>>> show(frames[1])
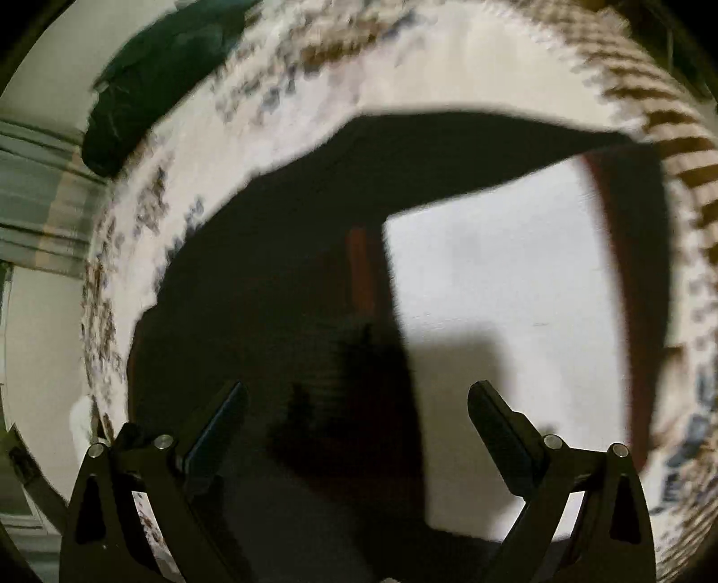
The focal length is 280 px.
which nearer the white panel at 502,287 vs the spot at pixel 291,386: The white panel at 502,287
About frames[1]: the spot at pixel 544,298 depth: 12.6 cm
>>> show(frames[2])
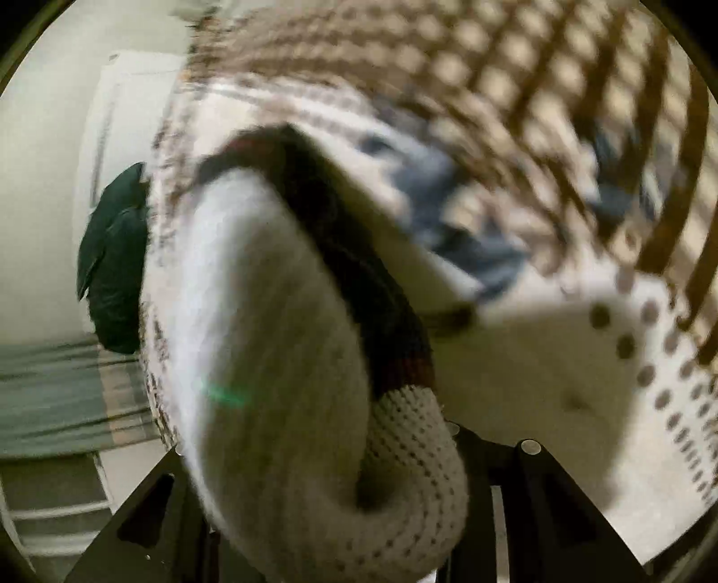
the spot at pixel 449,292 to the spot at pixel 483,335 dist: 2.6 cm
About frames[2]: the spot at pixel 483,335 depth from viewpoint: 11.7 cm
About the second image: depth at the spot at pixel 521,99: 8.6 cm
